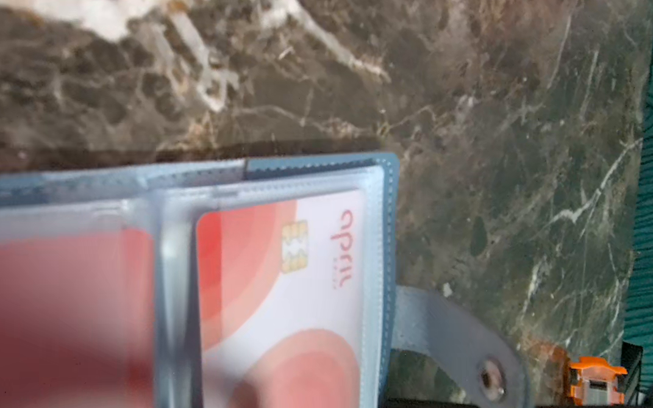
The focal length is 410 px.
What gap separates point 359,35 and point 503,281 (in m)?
0.15

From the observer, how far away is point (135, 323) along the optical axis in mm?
71

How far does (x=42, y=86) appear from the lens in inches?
2.51

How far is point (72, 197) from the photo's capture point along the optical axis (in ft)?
0.21

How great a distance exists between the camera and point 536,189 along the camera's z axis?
243mm

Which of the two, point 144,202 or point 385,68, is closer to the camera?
point 144,202

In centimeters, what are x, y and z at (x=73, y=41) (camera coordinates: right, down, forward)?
(-4.5, -2.7, 6.7)

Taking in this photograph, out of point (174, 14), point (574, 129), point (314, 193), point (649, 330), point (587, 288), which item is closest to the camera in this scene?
point (174, 14)

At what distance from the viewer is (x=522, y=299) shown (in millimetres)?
247

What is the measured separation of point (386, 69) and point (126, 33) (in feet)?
0.28

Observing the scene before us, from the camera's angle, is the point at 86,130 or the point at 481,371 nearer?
the point at 86,130

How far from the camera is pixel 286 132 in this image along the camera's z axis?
107mm

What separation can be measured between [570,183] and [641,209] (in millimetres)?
271

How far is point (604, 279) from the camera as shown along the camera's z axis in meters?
0.37

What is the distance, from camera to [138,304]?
0.07m

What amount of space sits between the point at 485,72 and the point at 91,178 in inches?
6.43

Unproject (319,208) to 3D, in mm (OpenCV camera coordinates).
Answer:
(-3, 1, 105)

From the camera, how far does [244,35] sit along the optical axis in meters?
0.10

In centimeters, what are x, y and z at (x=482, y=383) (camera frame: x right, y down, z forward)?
(4.1, 4.7, 12.3)

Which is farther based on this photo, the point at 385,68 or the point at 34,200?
the point at 385,68

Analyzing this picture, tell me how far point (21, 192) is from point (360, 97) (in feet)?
0.31

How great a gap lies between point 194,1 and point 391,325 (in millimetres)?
105

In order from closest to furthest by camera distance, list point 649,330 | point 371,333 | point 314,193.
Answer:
point 314,193 → point 371,333 → point 649,330
